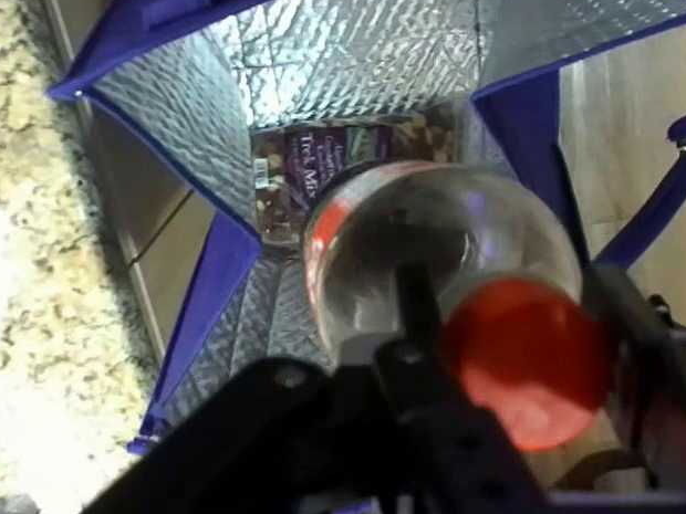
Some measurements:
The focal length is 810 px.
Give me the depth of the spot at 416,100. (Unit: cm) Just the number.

73.7

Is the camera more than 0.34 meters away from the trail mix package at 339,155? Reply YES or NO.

YES

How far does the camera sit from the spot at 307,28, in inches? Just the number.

28.7

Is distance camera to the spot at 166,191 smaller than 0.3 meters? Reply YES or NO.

NO

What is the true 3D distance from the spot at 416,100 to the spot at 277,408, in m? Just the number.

0.650

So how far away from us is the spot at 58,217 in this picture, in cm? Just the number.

58.7

